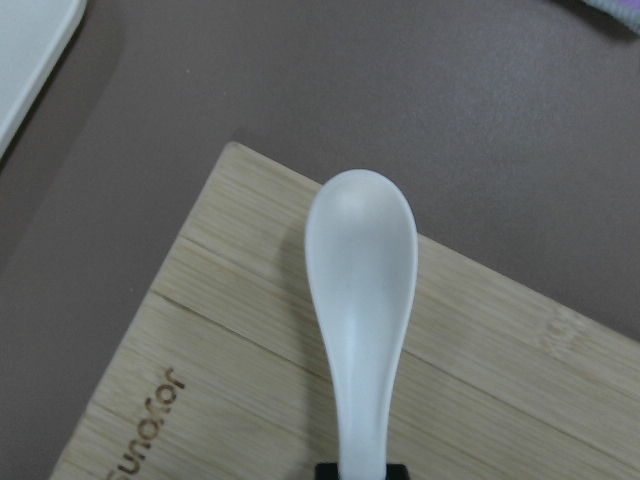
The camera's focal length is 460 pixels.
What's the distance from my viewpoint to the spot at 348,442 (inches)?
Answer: 5.6 in.
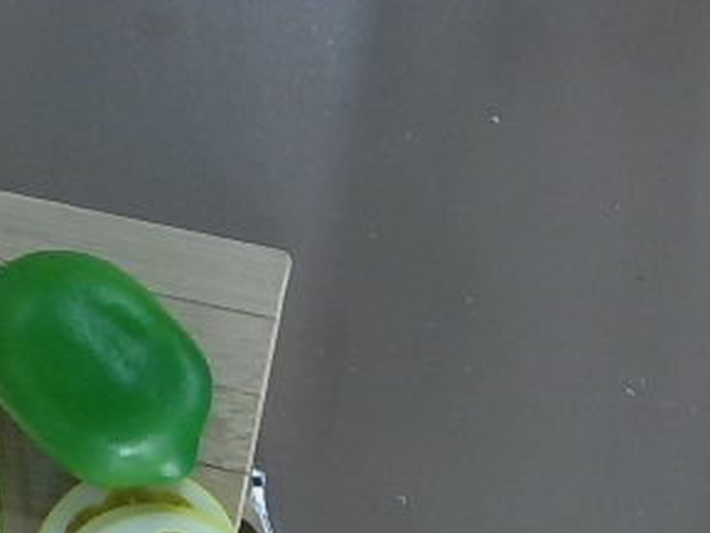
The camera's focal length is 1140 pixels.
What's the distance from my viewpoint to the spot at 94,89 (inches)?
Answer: 13.5 in.
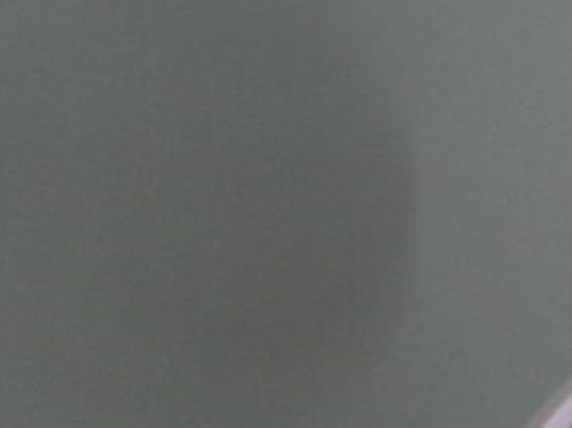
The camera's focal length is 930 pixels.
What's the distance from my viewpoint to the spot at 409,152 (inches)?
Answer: 12.9 in.
